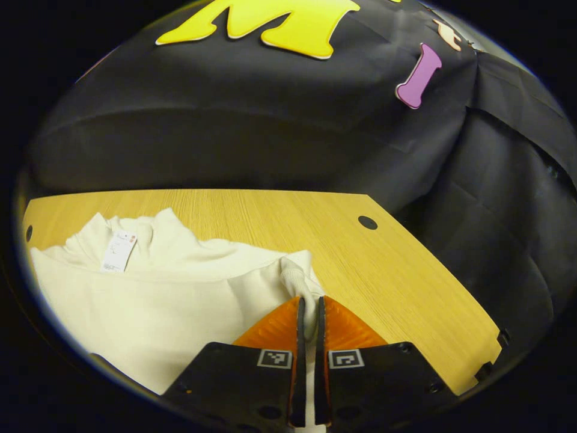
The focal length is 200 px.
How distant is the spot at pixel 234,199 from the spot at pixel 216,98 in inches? 8.4 inches.
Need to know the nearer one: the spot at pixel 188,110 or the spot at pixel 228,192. The spot at pixel 188,110.
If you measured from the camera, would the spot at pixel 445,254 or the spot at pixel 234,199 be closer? The spot at pixel 234,199.
